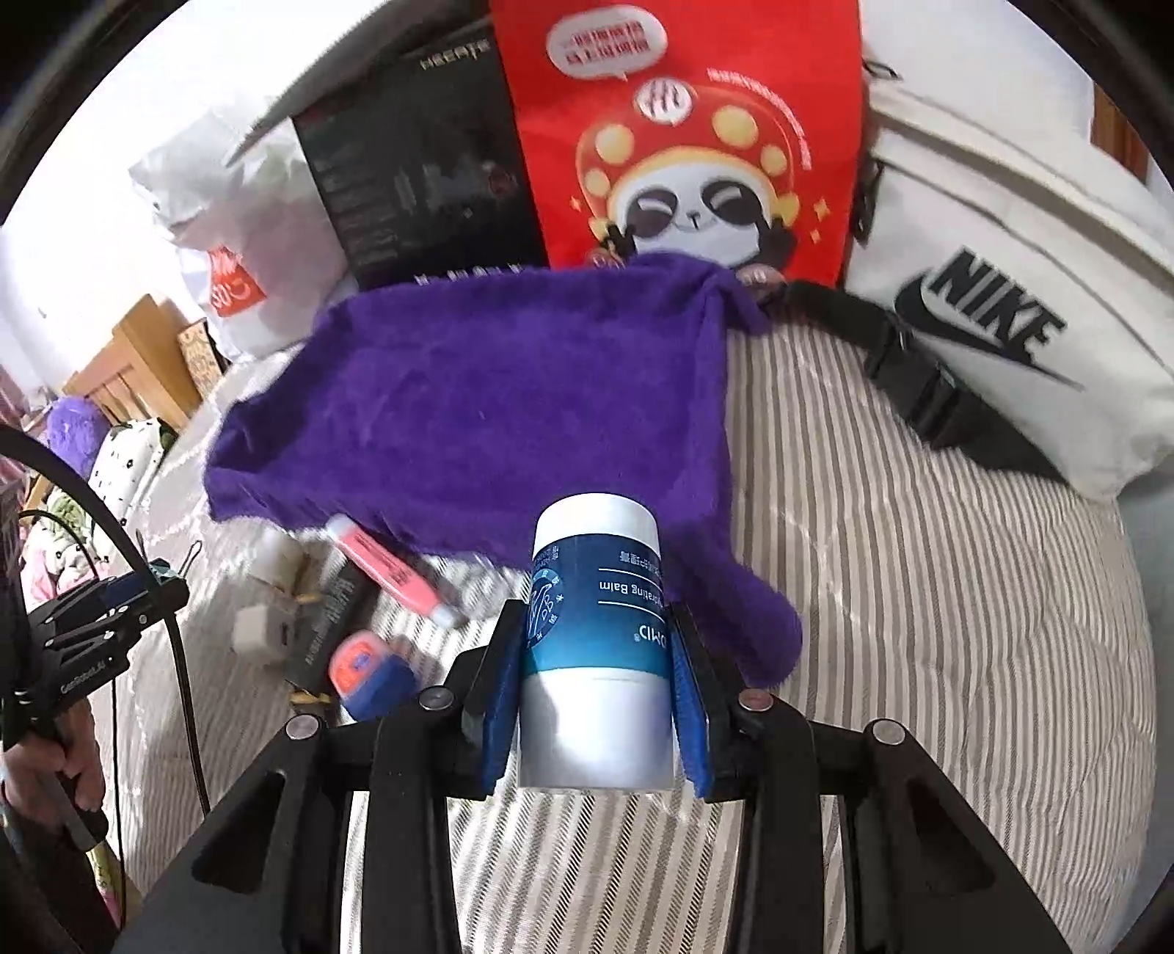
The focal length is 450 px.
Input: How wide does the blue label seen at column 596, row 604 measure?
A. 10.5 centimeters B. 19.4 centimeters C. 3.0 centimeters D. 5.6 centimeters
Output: C.
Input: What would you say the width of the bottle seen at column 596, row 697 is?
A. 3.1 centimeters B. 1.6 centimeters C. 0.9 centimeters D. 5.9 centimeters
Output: A.
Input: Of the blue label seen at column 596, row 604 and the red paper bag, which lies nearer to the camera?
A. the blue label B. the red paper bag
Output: A.
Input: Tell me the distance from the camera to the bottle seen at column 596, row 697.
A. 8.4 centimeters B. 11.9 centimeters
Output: A.
